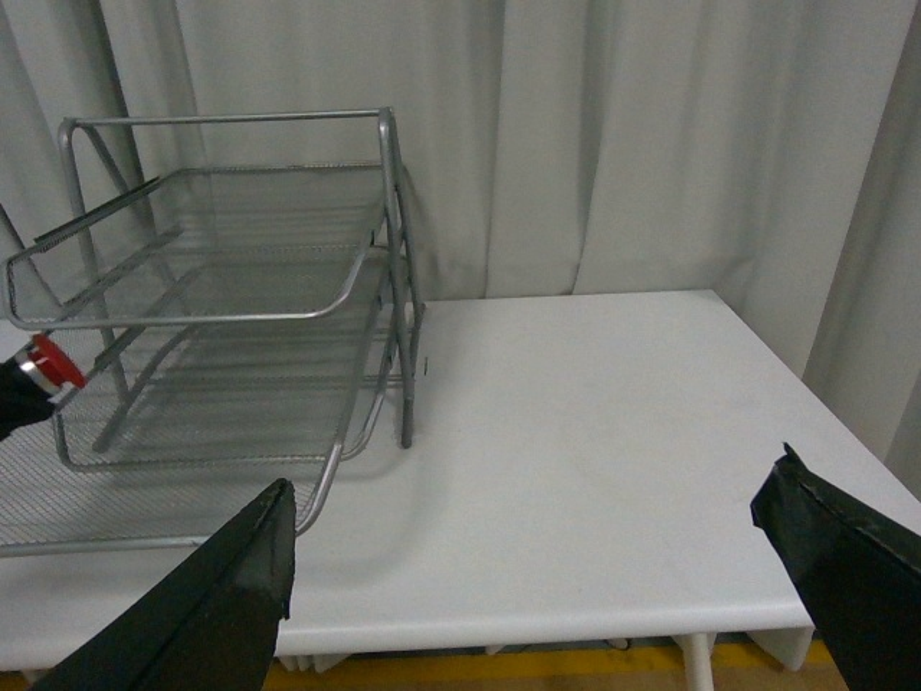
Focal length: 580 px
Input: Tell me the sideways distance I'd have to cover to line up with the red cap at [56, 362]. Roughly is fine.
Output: 26 centimetres to the left
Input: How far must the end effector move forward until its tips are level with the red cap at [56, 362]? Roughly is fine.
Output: 22 centimetres
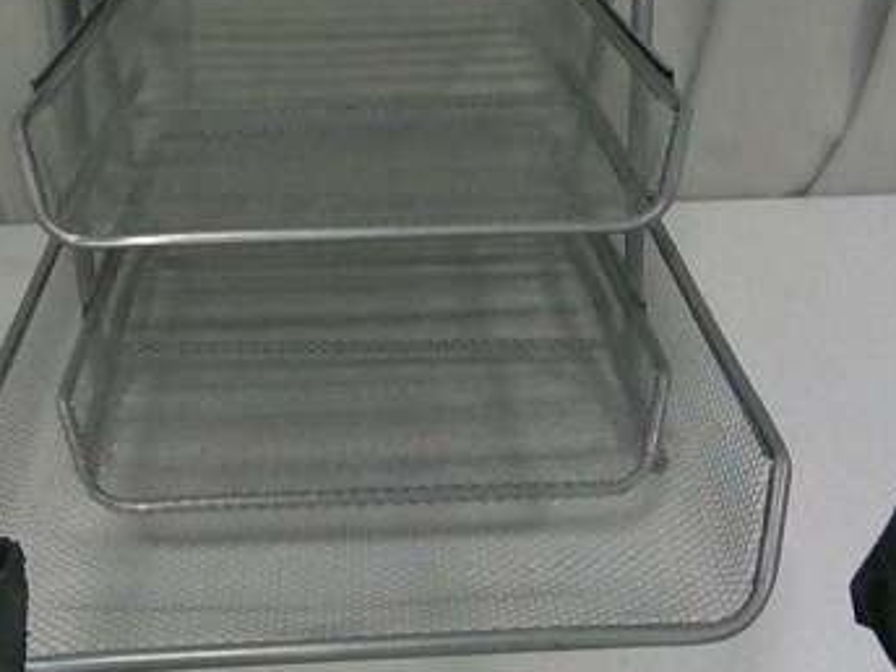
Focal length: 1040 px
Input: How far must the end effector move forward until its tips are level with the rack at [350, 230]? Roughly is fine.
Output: 27 centimetres
